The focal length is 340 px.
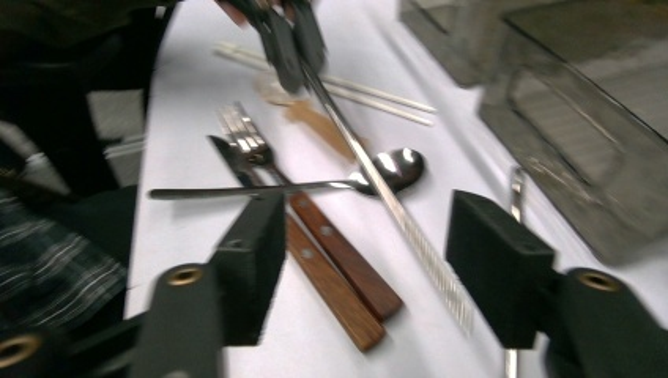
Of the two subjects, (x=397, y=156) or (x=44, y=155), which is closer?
(x=397, y=156)

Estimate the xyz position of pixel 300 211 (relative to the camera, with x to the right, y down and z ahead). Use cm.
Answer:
(-2.1, 1.4, 21.6)

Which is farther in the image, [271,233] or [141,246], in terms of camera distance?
[141,246]

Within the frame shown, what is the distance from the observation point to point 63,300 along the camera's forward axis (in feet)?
0.84

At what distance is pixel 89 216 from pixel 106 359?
0.31 m

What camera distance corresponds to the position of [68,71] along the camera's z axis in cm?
31.8

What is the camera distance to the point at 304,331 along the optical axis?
17.9 cm

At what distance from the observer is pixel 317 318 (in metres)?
0.18

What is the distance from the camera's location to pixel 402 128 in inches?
10.63

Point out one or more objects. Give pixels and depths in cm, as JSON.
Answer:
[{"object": "chopstick", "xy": [386, 205], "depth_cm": 21.0}, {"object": "spoon", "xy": [315, 185], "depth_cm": 23.4}]

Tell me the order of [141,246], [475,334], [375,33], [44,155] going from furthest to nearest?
[44,155] → [375,33] → [141,246] → [475,334]

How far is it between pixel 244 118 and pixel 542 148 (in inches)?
8.54

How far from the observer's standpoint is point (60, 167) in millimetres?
403

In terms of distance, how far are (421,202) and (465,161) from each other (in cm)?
5.0

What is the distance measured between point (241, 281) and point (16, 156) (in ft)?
5.01

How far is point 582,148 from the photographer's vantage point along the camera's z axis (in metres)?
0.18

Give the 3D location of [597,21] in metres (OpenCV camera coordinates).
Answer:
(0.195, -0.124, 0.252)

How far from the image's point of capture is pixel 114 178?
1.481ft
